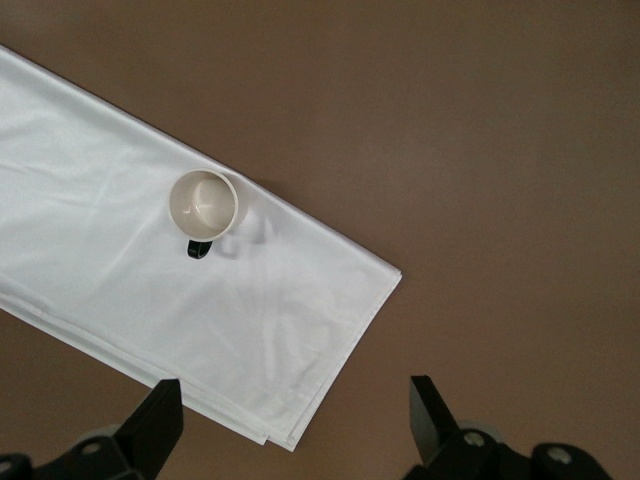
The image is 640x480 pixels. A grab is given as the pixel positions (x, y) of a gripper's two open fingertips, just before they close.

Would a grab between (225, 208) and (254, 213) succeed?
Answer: Yes

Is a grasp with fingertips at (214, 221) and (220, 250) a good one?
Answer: Yes

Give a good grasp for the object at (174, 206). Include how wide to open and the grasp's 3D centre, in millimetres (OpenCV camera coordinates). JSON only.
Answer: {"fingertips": [[207, 220], [215, 255]], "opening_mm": 48, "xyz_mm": [-150, -5, 521]}

